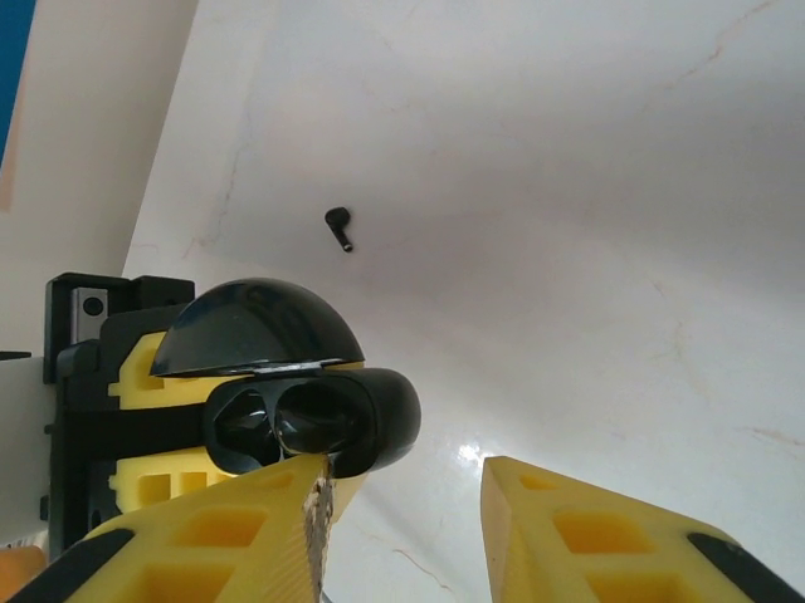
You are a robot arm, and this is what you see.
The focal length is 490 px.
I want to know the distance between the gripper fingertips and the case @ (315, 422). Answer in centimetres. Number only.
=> 2.1
